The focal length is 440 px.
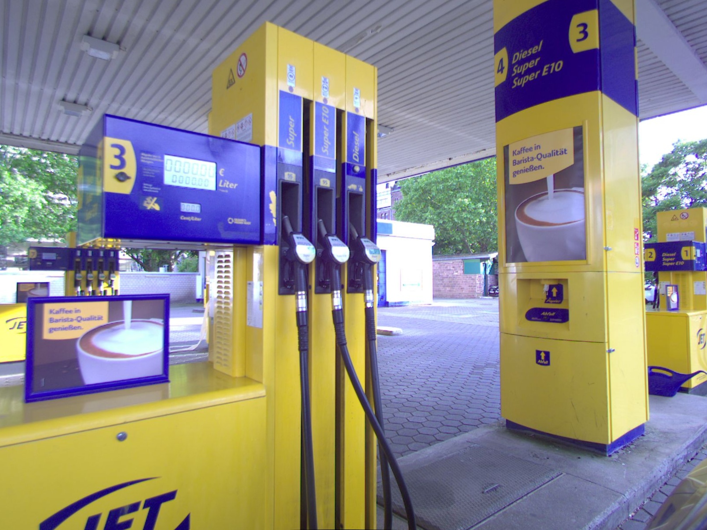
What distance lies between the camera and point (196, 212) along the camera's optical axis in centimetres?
126

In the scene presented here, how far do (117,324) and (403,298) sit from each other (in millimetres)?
18076

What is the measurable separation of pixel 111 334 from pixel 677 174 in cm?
3040

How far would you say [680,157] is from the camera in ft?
74.1

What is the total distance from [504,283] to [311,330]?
876 cm

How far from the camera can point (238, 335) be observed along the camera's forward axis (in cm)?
869

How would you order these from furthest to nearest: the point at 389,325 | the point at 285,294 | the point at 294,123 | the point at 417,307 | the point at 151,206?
the point at 417,307, the point at 285,294, the point at 389,325, the point at 294,123, the point at 151,206

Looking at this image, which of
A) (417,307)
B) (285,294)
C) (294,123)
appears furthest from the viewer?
(417,307)

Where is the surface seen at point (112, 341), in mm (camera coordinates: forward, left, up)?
(7714, 4281, -1307)

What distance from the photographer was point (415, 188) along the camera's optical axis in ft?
131

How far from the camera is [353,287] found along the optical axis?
1120 centimetres

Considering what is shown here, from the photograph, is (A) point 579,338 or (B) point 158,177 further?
(A) point 579,338

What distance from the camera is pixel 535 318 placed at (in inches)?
702

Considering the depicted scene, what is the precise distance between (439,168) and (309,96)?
1208cm

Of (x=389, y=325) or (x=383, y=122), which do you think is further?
(x=389, y=325)

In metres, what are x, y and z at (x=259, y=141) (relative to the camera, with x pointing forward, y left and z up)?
(1.40, 0.30, 0.38)

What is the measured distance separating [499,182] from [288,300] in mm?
17625

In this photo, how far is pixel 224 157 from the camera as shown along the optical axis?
1.54 metres

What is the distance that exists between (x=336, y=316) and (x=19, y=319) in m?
6.09

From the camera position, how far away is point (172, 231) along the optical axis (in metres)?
1.41

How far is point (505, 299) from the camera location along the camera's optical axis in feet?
12.5

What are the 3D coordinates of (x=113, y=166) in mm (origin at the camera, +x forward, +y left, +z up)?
(1300, 721, 285)

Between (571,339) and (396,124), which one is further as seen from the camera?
(571,339)
